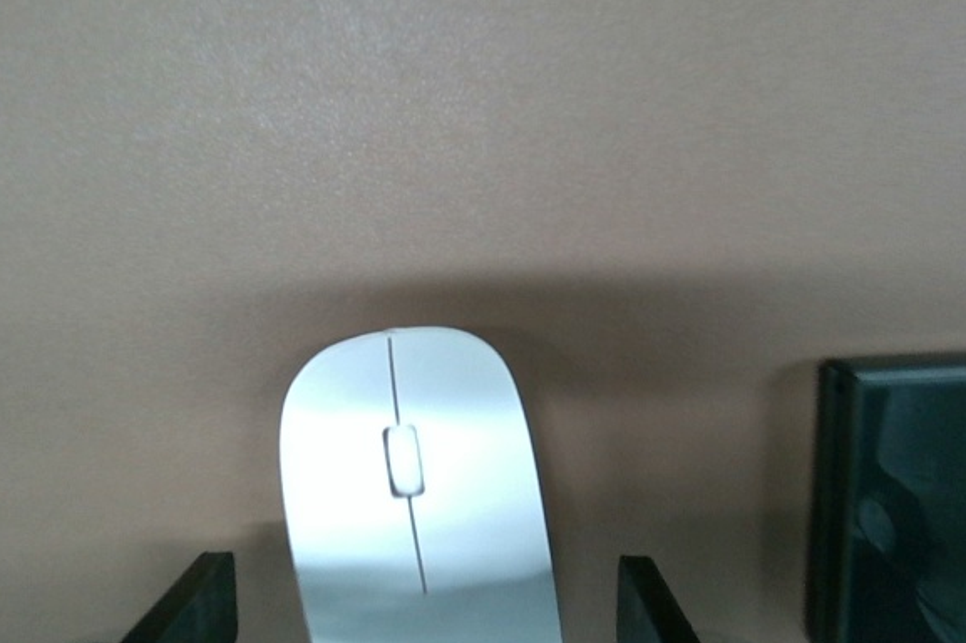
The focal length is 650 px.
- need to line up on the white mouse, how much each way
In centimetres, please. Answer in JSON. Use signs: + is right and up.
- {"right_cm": -0.1, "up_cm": 1.9}
